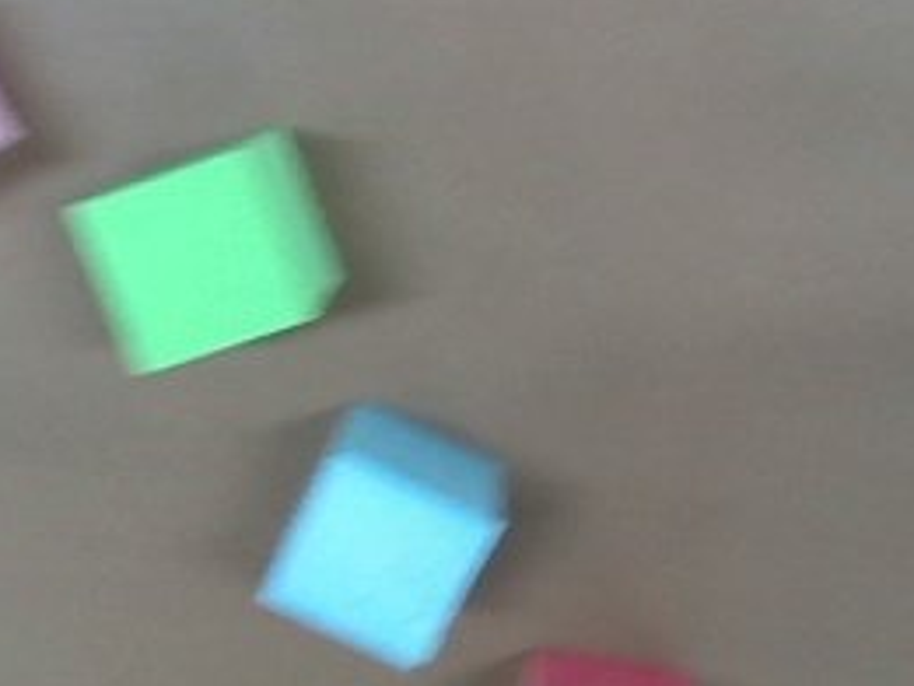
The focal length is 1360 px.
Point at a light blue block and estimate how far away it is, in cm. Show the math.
Pixel: (400, 519)
Edge pixels: (341, 643), (440, 434)
Span in the image = √((440 − 341)² + (643 − 434)²) = 231 px
Actual span ≈ 8.3 cm
Distance from the camera = focal length × actual span ÷ span in the image = 1360 × 8.3 ÷ 231 = 48.9 cm
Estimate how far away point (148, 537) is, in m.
0.532
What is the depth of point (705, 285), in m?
0.499
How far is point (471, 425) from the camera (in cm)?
51.6
